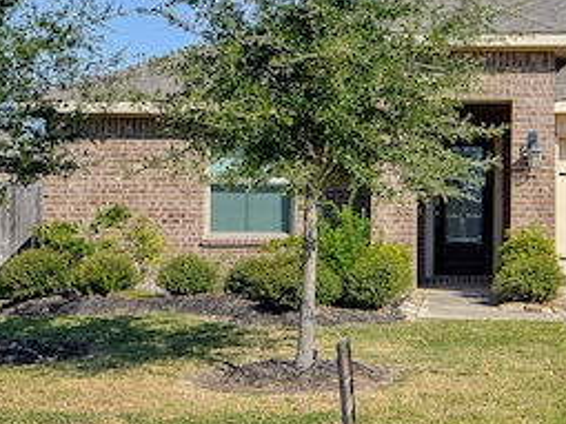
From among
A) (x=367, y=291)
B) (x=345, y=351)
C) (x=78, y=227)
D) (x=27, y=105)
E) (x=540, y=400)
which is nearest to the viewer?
(x=345, y=351)

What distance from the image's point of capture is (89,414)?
7.94m

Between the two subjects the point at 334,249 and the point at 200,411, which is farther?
the point at 334,249

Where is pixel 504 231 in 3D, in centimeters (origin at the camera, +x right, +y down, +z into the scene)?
(327, 30, 1524)

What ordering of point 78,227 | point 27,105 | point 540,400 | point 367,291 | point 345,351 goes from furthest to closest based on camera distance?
point 78,227 → point 367,291 → point 27,105 → point 540,400 → point 345,351

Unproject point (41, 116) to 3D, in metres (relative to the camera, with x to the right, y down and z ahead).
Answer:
(-2.36, -0.95, 10.92)

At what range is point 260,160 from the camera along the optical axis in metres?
8.83

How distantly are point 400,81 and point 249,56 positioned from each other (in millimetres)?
1315

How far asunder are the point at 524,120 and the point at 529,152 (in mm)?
500

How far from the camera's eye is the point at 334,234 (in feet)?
46.3

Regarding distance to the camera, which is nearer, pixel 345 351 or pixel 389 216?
pixel 345 351

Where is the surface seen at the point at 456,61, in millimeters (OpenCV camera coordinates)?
(1497, -1314, 8997)

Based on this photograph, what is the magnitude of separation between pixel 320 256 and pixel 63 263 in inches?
155

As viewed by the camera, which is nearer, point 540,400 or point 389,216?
point 540,400

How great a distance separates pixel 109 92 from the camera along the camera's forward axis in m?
10.6

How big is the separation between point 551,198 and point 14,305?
25.8ft

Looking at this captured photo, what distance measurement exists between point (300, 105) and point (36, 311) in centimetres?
794

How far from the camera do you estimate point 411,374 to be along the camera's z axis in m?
9.22

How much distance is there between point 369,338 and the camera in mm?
11638

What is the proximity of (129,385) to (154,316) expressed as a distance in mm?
5207

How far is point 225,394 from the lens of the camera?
8651 mm

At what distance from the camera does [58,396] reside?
8723 mm

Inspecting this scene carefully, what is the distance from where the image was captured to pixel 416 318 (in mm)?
13379
